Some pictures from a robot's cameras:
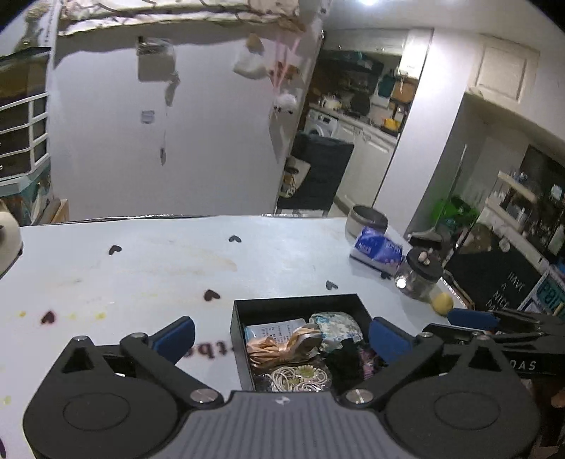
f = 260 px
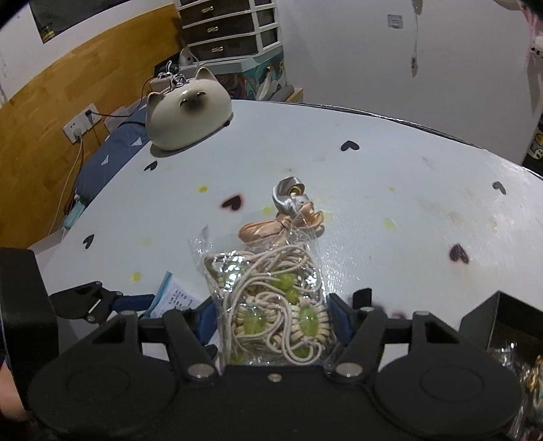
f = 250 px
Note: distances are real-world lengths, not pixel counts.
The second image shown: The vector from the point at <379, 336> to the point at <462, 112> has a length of 42.7 inches.
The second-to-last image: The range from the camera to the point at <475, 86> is 41.3 inches.
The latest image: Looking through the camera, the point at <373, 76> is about 32.2 inches away.
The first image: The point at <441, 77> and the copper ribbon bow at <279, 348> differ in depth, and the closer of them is the copper ribbon bow at <279, 348>.
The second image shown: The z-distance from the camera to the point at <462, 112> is 28.0 inches.
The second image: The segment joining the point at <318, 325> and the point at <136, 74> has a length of 49.0 inches.
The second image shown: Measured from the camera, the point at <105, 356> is 2.0 inches away.
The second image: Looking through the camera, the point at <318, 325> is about 4.9 inches away.
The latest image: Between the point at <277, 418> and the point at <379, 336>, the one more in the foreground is the point at <277, 418>.
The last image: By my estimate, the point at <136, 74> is 33.0 inches from the camera.
